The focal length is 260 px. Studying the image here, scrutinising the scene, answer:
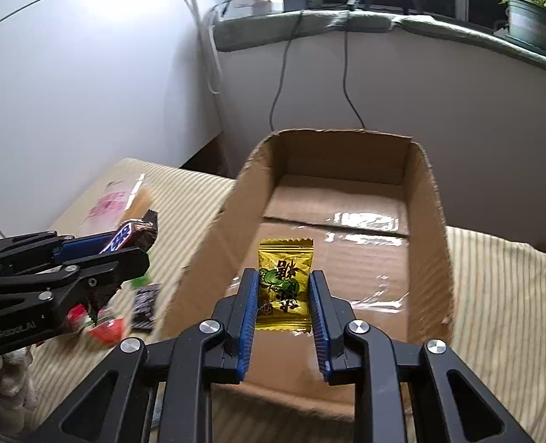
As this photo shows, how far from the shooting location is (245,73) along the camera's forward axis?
0.54 meters

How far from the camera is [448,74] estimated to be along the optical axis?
13.16 inches

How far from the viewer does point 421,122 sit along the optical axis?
428 millimetres

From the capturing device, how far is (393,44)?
35.1 cm

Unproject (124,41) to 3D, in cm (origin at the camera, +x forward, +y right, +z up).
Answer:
(36.8, -30.7, 36.1)

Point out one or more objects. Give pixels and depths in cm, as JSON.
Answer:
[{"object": "yellow candy packet", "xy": [284, 283], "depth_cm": 11.8}, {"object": "open cardboard box", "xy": [427, 215], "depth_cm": 19.6}]

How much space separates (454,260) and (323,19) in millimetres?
464

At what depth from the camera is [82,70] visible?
0.32 meters

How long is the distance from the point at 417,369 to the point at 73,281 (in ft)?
0.48

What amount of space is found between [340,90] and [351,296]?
427mm

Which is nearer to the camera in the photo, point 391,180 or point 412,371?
point 412,371

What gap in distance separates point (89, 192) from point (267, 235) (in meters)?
0.36

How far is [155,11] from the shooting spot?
38.8 centimetres

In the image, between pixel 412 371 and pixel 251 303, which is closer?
pixel 412 371

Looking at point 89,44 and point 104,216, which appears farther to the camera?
point 89,44

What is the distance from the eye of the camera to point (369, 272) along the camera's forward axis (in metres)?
0.21

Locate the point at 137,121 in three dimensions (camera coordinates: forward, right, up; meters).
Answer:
(0.480, -0.297, 0.214)

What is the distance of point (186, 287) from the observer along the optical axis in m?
0.17
